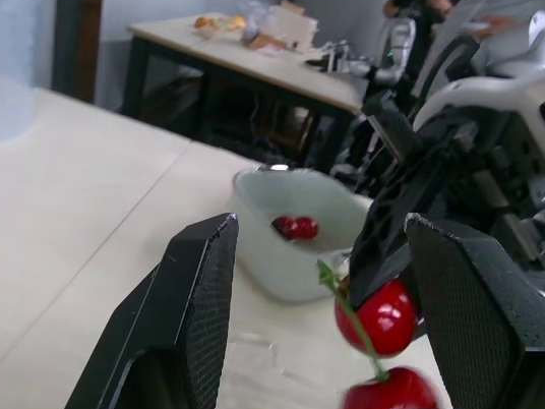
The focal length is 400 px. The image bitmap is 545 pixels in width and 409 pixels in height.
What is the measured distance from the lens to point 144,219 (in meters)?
0.443

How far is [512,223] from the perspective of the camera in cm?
16.3

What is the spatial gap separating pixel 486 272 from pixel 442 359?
0.025m

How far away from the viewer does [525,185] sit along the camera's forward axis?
6.22 inches

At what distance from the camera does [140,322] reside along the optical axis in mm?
63

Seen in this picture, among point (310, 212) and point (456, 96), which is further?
point (310, 212)

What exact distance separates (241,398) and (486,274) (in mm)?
262

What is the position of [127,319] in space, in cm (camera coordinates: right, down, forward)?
(-2.3, 1.8, 6.4)

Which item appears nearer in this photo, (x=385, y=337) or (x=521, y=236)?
(x=385, y=337)

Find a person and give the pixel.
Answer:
(529,4)

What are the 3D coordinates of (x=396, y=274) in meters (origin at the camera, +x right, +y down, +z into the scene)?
(0.040, 0.023, 0.130)

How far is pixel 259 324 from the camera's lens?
35.5 cm

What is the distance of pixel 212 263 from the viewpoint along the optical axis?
7.4 cm

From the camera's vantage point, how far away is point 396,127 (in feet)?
0.538

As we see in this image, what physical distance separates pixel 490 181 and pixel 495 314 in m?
0.114

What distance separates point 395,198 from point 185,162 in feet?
1.542

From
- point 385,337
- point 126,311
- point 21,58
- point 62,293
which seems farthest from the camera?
point 21,58

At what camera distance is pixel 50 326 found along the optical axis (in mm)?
299
